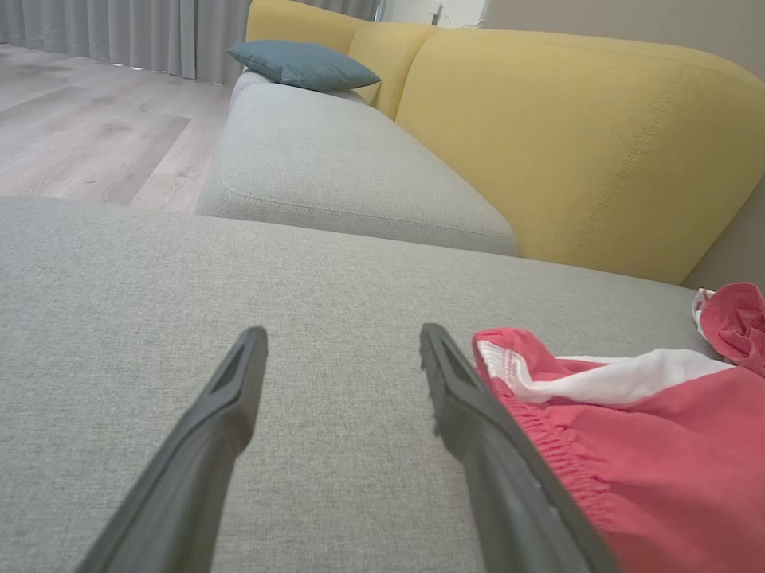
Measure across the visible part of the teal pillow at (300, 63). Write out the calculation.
True size ≈ 65.5 cm
Endpoints: (228, 49), (379, 79)
Apparent size = √((379 - 228)² + (79 - 49)²) = 154 px
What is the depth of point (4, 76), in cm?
205.8
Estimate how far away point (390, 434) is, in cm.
21.3
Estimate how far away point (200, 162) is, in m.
1.580
